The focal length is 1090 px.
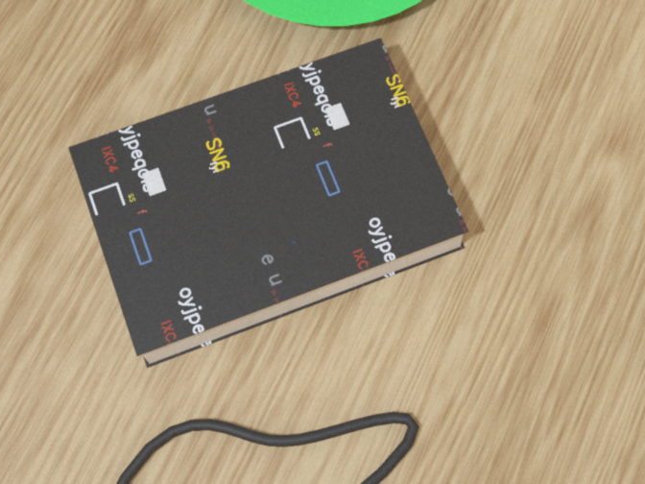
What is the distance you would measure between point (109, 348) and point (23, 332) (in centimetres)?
4.6

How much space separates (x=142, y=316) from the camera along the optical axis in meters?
0.53

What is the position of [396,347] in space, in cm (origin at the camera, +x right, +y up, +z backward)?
(3.8, -5.3, -54.9)

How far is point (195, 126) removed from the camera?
0.57m

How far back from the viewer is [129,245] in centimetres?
54.7

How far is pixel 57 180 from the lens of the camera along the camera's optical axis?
0.59 metres

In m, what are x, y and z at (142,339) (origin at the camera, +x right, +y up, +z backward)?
(-0.087, -0.047, -0.530)

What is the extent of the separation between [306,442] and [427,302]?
0.10 meters

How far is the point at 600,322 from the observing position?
549 mm

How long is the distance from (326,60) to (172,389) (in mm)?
190

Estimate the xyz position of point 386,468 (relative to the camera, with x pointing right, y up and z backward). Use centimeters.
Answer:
(3.1, -10.9, -52.3)

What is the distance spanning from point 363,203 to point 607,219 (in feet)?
0.43

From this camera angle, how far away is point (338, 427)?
53.1cm

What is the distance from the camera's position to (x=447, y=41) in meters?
0.61

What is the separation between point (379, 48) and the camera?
0.58m

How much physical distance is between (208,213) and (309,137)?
6.5cm

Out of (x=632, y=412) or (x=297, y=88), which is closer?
(x=632, y=412)

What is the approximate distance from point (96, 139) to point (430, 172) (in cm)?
17.4

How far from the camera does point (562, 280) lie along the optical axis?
557mm
